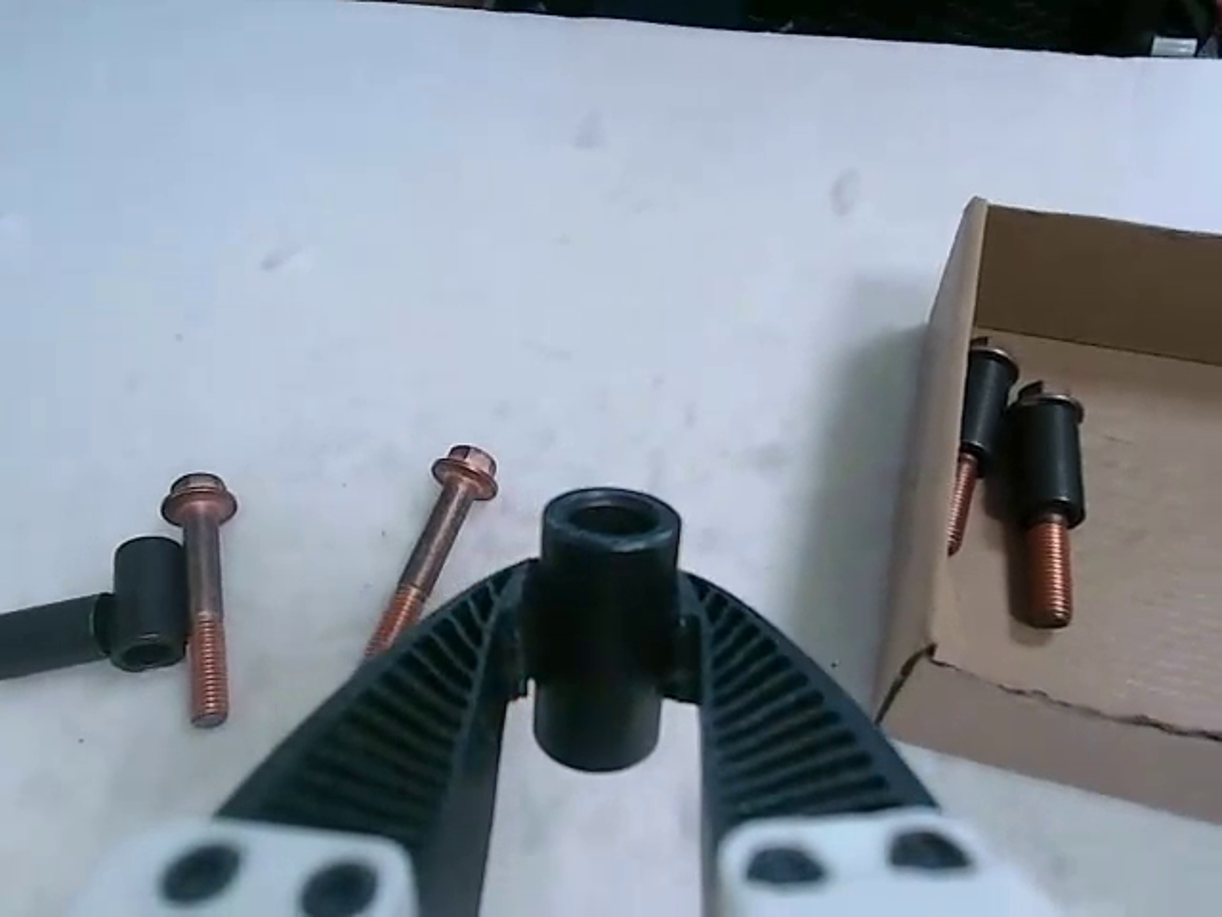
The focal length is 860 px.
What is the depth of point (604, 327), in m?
0.311
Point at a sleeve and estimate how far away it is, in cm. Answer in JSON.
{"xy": [608, 554], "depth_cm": 11.5}
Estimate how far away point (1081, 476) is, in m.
0.242
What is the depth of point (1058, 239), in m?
0.256
